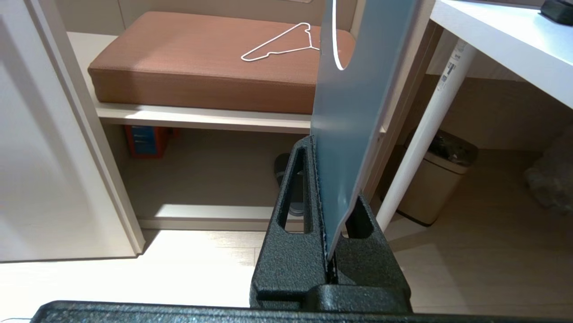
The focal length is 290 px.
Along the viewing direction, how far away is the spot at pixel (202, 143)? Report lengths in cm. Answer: I'd estimate 112.1 centimeters.
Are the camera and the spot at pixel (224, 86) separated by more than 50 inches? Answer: no
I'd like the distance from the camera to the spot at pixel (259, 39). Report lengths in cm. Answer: It's 80.9 centimeters away.
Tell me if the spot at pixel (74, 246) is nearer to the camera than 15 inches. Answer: no
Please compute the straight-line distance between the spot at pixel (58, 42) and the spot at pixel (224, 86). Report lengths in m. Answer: It's about 0.301 meters.
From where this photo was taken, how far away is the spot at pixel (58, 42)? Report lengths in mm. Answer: About 461 millimeters from the camera.
